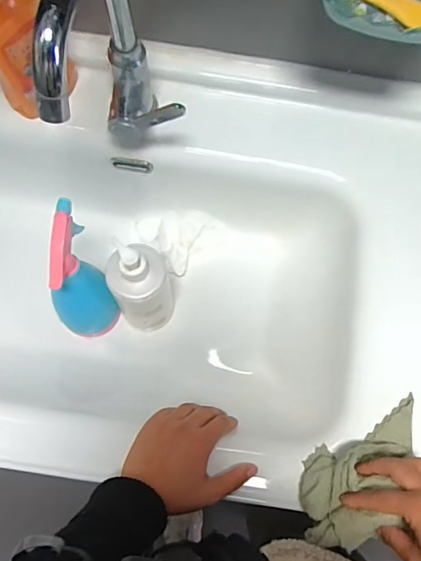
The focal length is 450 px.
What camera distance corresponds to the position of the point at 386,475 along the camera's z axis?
0.41m

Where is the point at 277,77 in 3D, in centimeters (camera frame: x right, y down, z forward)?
(8.5, -25.4, 58.9)

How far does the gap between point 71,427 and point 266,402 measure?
0.31 meters

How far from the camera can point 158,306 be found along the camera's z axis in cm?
56.0

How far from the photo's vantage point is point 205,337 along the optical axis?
698mm

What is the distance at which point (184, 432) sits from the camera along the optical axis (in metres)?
0.45

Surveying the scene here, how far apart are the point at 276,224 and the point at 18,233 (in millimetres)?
361

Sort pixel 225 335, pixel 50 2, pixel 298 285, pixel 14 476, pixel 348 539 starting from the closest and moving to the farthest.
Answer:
pixel 50 2, pixel 348 539, pixel 298 285, pixel 225 335, pixel 14 476

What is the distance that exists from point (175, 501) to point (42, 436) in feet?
1.13

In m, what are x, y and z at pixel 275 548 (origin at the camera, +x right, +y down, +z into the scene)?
(0.058, 0.240, 0.385)

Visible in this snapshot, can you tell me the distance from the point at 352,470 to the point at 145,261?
0.31m

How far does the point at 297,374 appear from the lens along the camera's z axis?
0.61 meters

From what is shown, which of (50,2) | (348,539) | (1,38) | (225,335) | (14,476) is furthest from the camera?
(14,476)

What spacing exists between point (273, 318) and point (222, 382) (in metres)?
0.14

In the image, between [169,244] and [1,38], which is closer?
[1,38]

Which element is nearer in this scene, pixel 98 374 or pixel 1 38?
pixel 1 38

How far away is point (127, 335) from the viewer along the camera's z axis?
2.342 ft

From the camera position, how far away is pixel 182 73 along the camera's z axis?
578 millimetres

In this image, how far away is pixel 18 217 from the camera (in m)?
0.64

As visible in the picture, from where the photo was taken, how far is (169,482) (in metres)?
0.42

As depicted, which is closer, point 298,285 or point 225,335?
point 298,285

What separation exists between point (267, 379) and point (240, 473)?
21.9cm

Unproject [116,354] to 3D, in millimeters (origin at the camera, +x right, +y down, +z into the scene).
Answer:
(-149, 120, 714)
